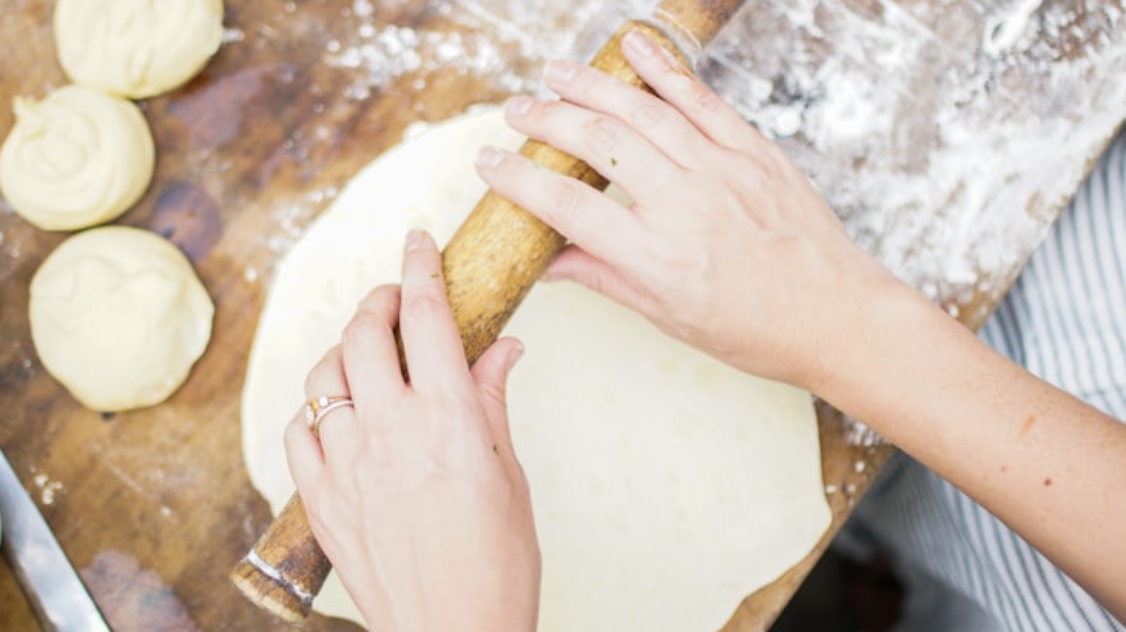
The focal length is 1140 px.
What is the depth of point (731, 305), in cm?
42.6
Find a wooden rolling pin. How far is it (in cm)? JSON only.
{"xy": [522, 236], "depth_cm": 43.1}
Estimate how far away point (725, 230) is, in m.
0.424
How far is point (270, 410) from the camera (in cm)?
50.3
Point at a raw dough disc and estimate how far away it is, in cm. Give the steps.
Position in the image: (585, 441)
Endpoints: (321, 219), (747, 594)
Size in pixels = sqrt((747 - 321)^2 + (594 - 219)^2) = 568 px
Real size ≈ 25.2 cm
Depth = focal length * real size / size in pixels = 1140 * 25.2 / 568 = 50.6 cm
